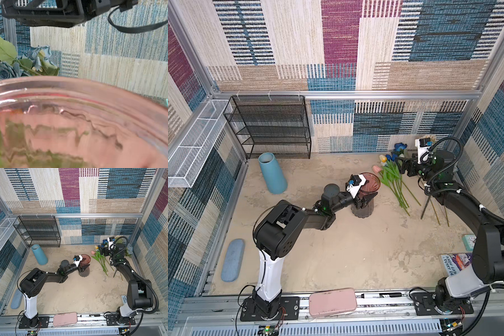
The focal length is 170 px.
In the actual world, the surface at (101, 52) is how far from the surface at (27, 10) (cm)?
=> 45.5
Give an estimate of the distance between the surface at (149, 3) and the surface at (86, 39). Answer in cm.
=> 19.5
What's the camera's distance to the surface at (105, 24) (cm)?
=> 56.4
